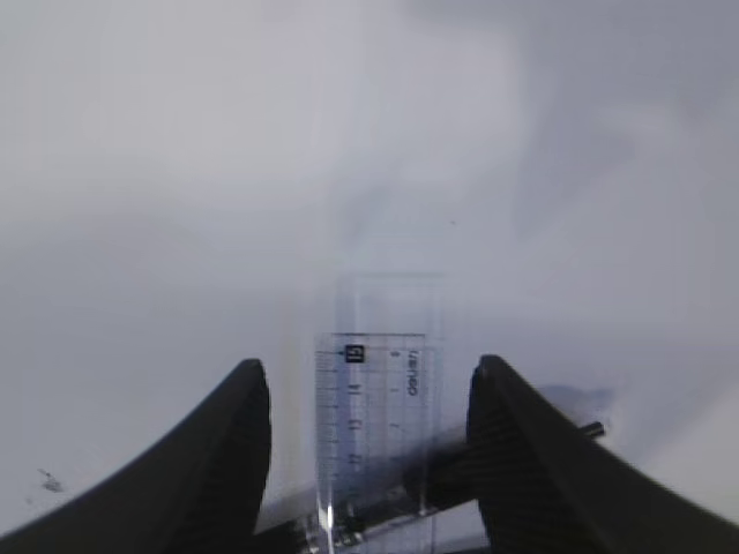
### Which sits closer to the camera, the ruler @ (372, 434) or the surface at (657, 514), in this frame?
the surface at (657, 514)

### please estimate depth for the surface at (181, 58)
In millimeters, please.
144 mm

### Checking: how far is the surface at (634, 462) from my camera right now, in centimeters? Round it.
17 cm

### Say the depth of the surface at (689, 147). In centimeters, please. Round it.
15 cm

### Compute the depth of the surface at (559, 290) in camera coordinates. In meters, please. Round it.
0.16 m

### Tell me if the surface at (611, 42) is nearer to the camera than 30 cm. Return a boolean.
true

